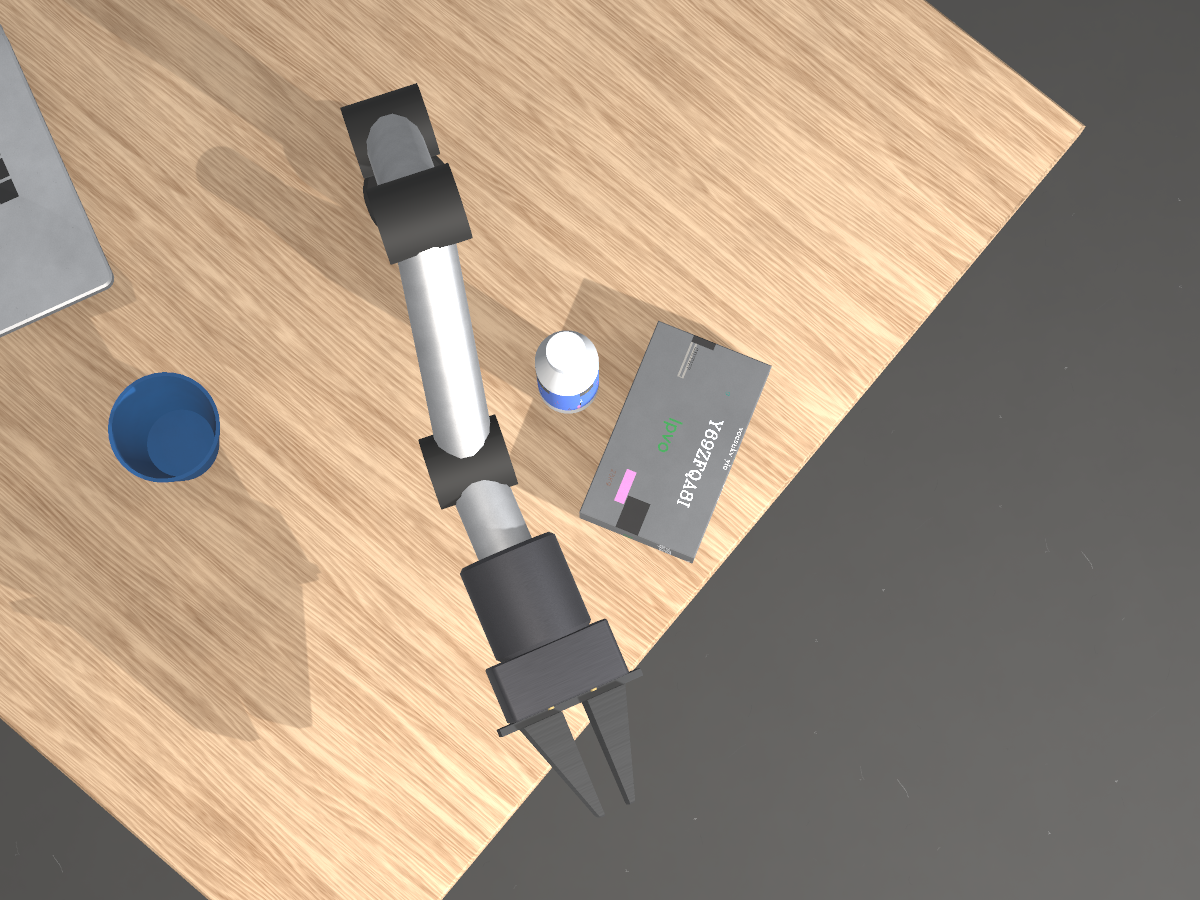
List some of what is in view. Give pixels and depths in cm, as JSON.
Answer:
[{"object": "box", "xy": [675, 442], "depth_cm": 185.9}]

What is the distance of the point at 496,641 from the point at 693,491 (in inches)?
9.18

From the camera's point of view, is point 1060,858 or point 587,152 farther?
point 1060,858

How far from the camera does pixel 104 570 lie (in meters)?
1.881

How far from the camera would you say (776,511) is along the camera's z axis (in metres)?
2.571

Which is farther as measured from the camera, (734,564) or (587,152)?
(734,564)

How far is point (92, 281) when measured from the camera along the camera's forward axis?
1.906 meters

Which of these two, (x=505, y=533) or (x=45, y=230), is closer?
(x=505, y=533)

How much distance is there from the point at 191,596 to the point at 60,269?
11.19 inches

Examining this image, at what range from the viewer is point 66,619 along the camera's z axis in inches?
73.79

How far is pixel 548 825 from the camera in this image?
8.259 feet

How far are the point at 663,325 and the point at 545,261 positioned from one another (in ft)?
0.387

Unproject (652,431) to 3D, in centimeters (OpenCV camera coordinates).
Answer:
(4.1, -1.4, 186.0)

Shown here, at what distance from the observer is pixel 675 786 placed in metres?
2.524

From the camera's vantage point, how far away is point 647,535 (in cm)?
184.7

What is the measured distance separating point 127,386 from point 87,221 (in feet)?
0.558

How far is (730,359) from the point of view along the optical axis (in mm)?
1870

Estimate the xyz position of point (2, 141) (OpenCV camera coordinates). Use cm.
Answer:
(-48.3, -25.0, 192.5)
